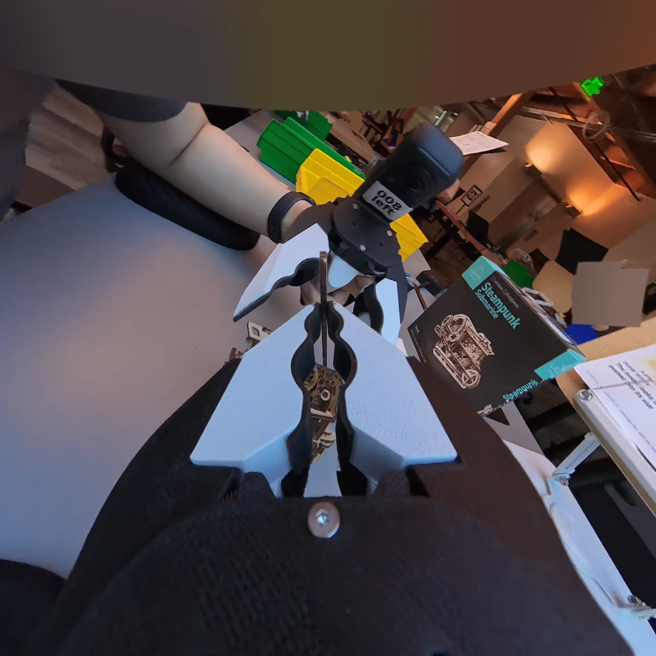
- How far does the surface at x=78, y=413 lie from the point of view of this shot?
1: 33.0 cm 2: 115.4 cm 3: 61.7 cm 4: 17.6 cm
- 4
- Check whether the distance from the camera to the surface at x=213, y=386 is below 20 cm.
1: Yes 2: No
- 1
- Distance of the model near x=323, y=394 relative to the paper holder near x=621, y=390?
1: 21.8 cm 2: 13.8 cm 3: 34.5 cm
- 3
